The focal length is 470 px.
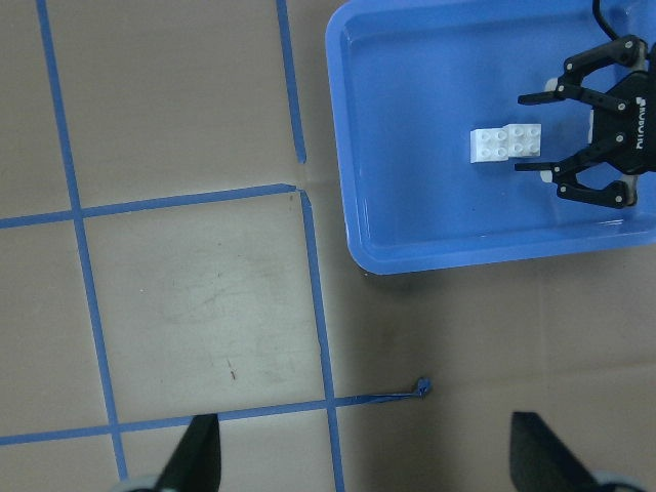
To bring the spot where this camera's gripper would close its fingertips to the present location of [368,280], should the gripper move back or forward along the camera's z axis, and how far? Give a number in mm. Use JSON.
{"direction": "forward", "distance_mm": 350}

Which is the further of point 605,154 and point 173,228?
point 173,228

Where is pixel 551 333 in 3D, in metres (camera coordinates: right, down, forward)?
(0.240, 0.097, 0.518)

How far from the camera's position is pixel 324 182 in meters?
0.499

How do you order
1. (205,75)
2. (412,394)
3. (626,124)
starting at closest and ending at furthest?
(626,124)
(205,75)
(412,394)

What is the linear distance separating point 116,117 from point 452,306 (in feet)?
1.338

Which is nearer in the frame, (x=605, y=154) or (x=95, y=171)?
(x=605, y=154)

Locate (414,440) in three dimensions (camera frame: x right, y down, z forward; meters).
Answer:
(0.092, 0.219, 0.531)

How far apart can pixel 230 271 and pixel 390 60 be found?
275 millimetres

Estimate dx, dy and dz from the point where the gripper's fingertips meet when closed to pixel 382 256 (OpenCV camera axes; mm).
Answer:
(40, -46, 329)

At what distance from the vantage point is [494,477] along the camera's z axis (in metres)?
0.536

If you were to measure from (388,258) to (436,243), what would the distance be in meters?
0.058

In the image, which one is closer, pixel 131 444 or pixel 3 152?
pixel 3 152

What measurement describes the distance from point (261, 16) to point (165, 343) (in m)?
0.359

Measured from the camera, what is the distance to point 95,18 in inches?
18.95

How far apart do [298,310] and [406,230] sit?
144 millimetres

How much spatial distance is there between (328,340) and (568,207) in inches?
11.53

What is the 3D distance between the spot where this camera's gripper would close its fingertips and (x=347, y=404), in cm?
38.4

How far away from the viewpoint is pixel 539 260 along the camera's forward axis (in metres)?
0.509

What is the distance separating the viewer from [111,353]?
519 mm

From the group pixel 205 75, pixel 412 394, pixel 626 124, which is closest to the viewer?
pixel 626 124

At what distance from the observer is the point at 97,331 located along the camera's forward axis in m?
0.516

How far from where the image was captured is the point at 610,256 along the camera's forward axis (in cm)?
50.8

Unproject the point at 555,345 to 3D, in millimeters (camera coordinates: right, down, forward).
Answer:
(244, 111, 519)

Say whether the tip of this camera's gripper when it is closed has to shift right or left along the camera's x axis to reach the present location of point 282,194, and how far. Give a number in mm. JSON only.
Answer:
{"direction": "left", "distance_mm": 65}

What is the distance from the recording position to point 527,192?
19.67 inches

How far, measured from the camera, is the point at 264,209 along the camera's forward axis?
503 mm
